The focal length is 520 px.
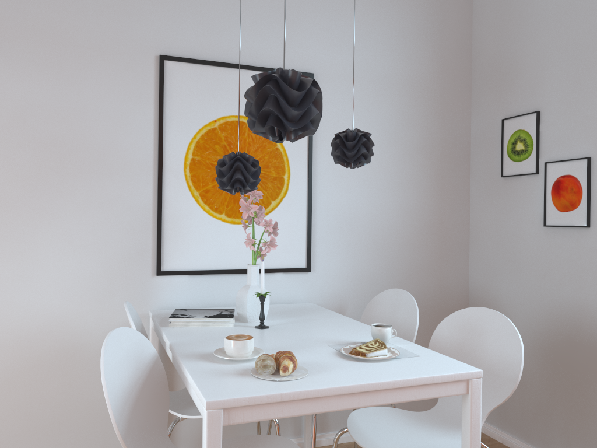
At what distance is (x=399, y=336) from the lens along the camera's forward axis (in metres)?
2.46

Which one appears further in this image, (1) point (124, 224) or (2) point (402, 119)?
(2) point (402, 119)

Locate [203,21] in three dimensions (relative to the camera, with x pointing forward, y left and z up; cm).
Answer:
(255, 39, 97)

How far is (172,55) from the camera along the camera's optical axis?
2495mm

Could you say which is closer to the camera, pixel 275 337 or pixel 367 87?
pixel 275 337

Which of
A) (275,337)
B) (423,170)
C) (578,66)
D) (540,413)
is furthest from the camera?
(423,170)

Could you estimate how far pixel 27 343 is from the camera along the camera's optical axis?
2281 millimetres

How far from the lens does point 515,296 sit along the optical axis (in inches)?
109

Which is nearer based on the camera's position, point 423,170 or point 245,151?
point 245,151

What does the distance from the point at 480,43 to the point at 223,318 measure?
2234mm

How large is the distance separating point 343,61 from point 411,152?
65 centimetres

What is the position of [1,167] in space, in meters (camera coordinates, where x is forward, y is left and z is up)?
(2.24, 1.22, 0.22)

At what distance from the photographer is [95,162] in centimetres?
238

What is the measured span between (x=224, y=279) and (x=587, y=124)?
1.87m

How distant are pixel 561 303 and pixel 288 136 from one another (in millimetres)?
1613

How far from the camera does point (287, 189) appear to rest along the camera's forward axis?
2695mm

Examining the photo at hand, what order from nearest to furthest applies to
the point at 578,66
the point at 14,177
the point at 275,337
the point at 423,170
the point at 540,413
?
the point at 275,337
the point at 14,177
the point at 578,66
the point at 540,413
the point at 423,170

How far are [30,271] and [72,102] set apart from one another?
2.55ft

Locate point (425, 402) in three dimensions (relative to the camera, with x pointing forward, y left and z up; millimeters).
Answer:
(3011, -830, -1075)

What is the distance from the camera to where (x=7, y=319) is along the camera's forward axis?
2.25m

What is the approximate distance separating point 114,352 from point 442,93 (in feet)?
7.80

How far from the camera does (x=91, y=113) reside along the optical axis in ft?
7.77

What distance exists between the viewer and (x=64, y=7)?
91.6 inches
